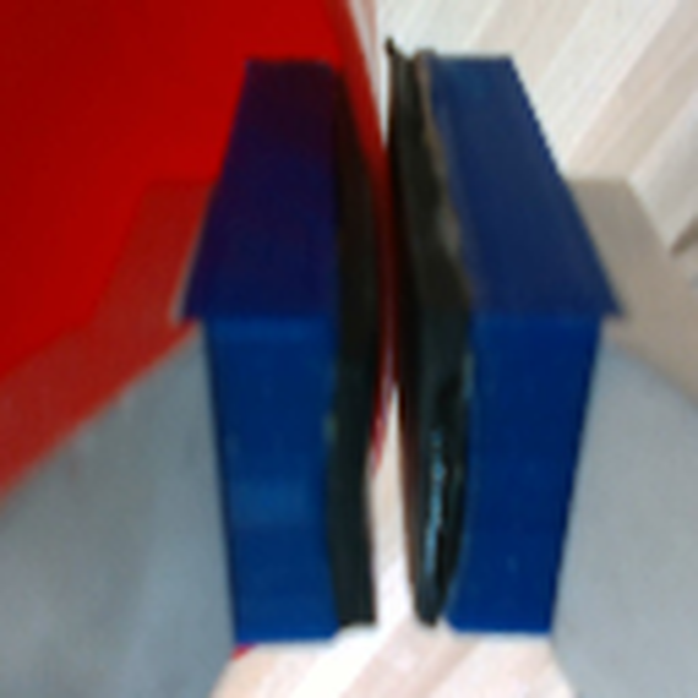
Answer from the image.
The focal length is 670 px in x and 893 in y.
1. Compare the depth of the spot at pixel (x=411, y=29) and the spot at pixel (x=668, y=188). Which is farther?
Of the spot at pixel (x=411, y=29) and the spot at pixel (x=668, y=188), the more remote from the camera is the spot at pixel (x=668, y=188).
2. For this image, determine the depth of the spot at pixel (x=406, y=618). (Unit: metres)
The camera is separated from the spot at pixel (x=406, y=618) by 0.39 meters.
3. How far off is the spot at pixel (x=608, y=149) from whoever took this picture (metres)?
The spot at pixel (x=608, y=149) has a depth from the camera of 0.32 meters.
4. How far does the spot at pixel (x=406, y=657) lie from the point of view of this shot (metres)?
From the look of it, the spot at pixel (x=406, y=657) is 0.39 meters from the camera.
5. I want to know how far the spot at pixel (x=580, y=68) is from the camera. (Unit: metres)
The depth of the spot at pixel (x=580, y=68) is 0.30 meters.
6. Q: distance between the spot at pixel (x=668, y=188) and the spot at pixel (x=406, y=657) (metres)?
The straight-line distance between the spot at pixel (x=668, y=188) and the spot at pixel (x=406, y=657) is 0.24 meters.
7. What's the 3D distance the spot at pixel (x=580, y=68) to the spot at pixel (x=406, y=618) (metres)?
The distance of the spot at pixel (x=580, y=68) from the spot at pixel (x=406, y=618) is about 0.24 meters.
